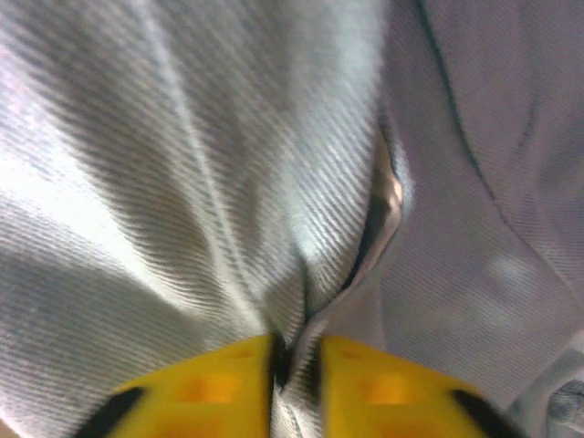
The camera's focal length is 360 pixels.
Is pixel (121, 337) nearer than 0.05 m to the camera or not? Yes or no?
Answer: no
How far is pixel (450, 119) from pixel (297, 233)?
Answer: 0.067 m
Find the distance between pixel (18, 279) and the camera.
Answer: 0.078 m
